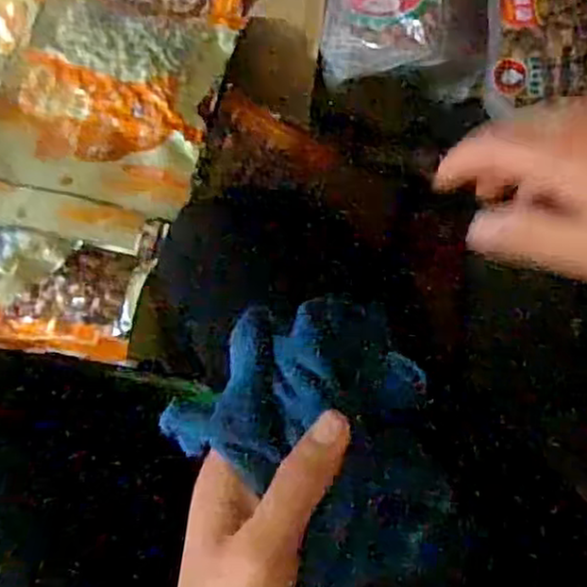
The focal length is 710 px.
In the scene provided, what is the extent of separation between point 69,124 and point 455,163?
0.304 meters

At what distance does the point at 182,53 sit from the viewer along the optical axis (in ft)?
1.708

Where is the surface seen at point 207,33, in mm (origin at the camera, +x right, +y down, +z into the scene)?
(-63, -199, 536)

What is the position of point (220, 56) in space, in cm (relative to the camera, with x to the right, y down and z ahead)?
(-5.3, -18.3, 53.7)

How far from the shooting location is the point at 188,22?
0.546 m

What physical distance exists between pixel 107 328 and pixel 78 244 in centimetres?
6.8

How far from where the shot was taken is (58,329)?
1.760 ft

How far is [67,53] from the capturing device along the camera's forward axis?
0.518 metres

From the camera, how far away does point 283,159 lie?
55.6cm

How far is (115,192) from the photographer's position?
469 millimetres

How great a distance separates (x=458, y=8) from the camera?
54.9 cm

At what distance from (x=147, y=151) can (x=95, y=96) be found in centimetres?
5.3

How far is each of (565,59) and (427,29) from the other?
115 mm

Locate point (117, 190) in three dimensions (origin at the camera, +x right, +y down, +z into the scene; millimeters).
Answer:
(-111, -70, 475)

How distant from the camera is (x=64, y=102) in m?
0.507

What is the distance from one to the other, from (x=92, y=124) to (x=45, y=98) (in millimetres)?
37

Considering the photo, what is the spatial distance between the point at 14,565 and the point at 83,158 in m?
0.283

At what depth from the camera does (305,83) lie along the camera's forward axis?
1.922 ft
